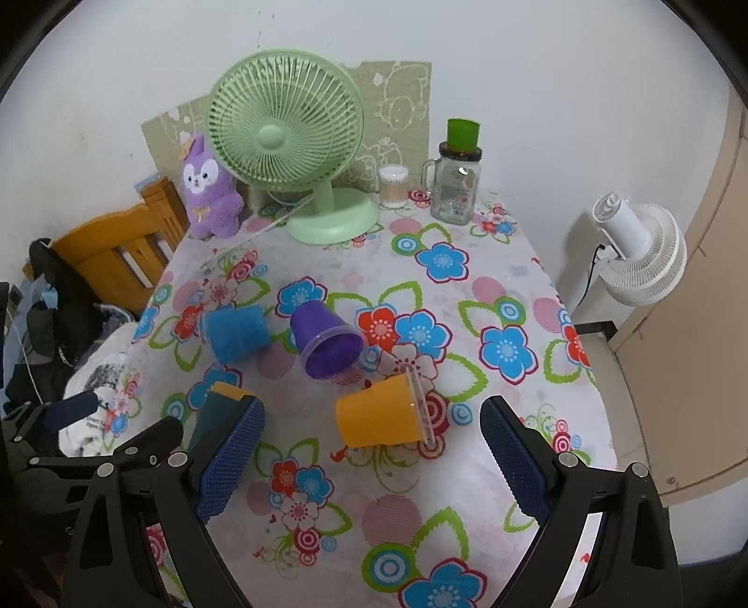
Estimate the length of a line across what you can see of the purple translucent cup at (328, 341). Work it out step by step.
Physical span ≈ 9.1 cm
Edges: (308, 301), (343, 371)
Span in the image = √((343 - 308)² + (371 - 301)²) = 78 px
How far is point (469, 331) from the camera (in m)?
0.35
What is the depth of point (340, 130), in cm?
29.2
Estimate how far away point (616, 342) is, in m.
1.02
